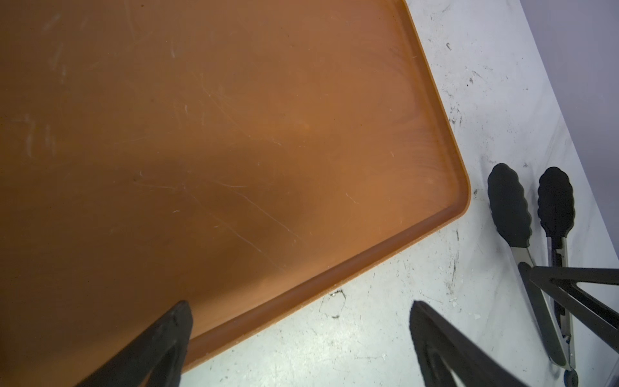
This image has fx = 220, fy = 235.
With respect to the gripper tips, the lateral displacement of the tray at (463, 200) is 0.180 m to the right.
